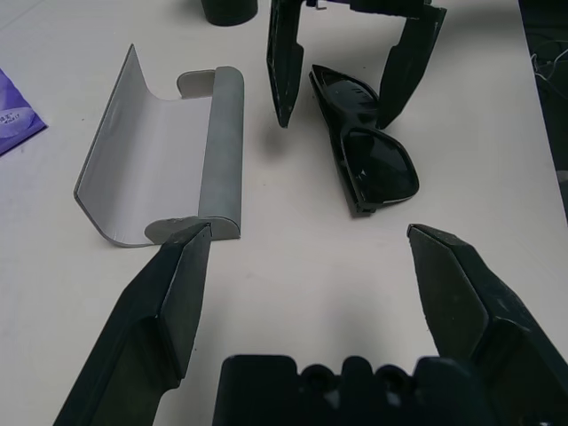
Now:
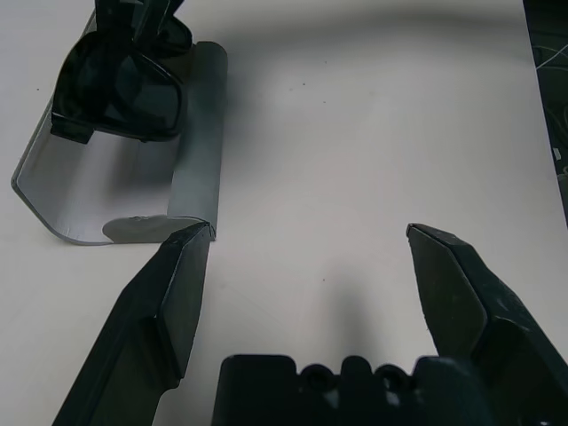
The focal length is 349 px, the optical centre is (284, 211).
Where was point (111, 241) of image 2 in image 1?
[152, 243]
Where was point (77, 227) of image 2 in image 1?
[123, 231]
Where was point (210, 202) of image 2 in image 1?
[234, 203]
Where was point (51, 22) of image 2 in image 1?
[92, 60]
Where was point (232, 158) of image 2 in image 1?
[251, 165]
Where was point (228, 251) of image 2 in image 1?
[251, 245]
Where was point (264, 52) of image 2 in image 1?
hidden
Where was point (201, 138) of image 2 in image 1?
[223, 149]
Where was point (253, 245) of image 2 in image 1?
[273, 239]
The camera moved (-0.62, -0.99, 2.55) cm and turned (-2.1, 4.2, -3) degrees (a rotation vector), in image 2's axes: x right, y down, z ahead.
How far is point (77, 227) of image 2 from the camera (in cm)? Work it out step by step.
Match in image 1: (123, 231)
Lens distortion: small
Without the rotation = (123, 231) rotated by (2.1, -4.2, 3) degrees = (90, 209)
Disparity in y = 209 - 227 = -18 px
Pixels from centre = 209 - 211 = -2 px
Depth = (focal length * move down - pixels from centre * move ahead) / disparity = (349 * (-0.99) - (-2) * 2.55) / (-18) = (-345.51 - (-5.1)) / (-18) = -340.41 / (-18) = 18.9 cm
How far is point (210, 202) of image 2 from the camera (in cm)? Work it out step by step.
Match in image 1: (234, 203)
Lens distortion: small
Without the rotation = (234, 203) rotated by (2.1, -4.2, 3) degrees = (208, 187)
Disparity in y = 187 - 202 = -15 px
Pixels from centre = 187 - 211 = -24 px
Depth = (focal length * move down - pixels from centre * move ahead) / disparity = (349 * (-0.99) - (-24) * 2.55) / (-15) = (-345.51 - (-61.2)) / (-15) = -284.31 / (-15) = 19.0 cm
